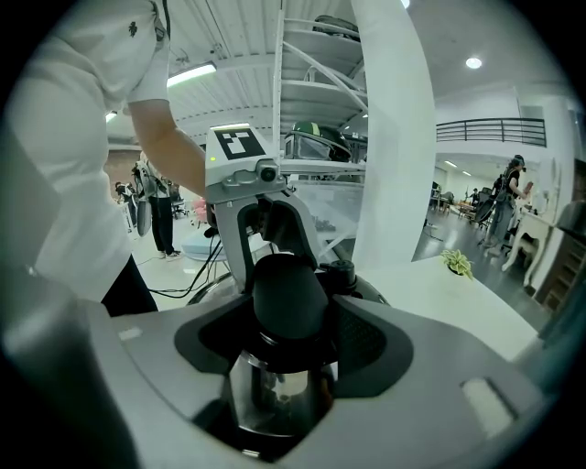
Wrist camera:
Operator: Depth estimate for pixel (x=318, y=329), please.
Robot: Depth: 8 cm.
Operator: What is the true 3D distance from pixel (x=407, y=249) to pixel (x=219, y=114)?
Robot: Straight line: 507 cm.
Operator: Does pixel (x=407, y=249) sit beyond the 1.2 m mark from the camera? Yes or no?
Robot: No
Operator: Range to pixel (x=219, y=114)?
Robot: The camera is 308 cm from pixel (x=219, y=114).
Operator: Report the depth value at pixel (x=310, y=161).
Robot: Somewhere near 64 cm.
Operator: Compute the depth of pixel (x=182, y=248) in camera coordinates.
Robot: It's about 50 cm away.
